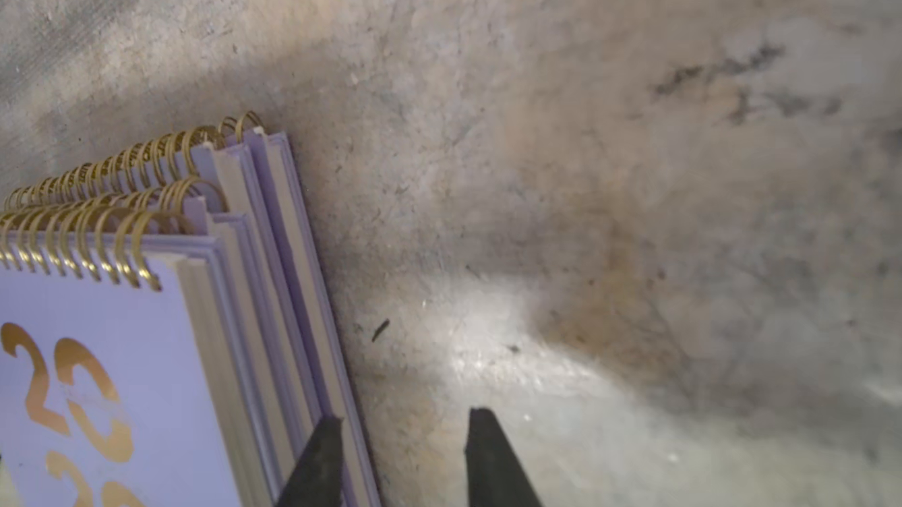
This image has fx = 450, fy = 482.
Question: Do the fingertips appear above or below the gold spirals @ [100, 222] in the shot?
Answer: The fingertips appear below the gold spirals @ [100, 222] in the shot.

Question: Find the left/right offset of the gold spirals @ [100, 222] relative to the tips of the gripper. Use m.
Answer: Something like 0.078 m left.

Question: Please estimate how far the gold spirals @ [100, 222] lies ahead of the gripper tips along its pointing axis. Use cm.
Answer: The gold spirals @ [100, 222] is 4.0 cm ahead.

